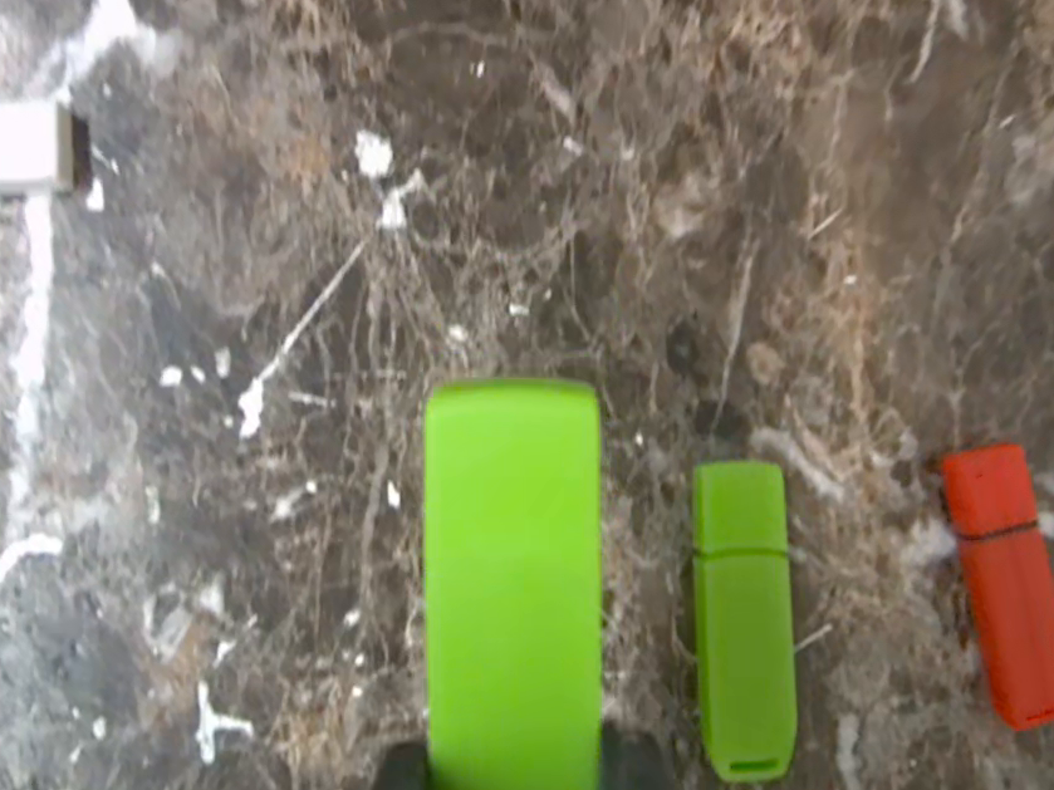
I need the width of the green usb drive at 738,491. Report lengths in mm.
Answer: approx. 20 millimeters
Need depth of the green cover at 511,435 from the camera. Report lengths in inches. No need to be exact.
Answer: approx. 3 inches
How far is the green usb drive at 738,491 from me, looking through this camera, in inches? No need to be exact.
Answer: approx. 7 inches
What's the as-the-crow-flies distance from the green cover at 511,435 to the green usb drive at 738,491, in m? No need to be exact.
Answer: approx. 0.10 meters
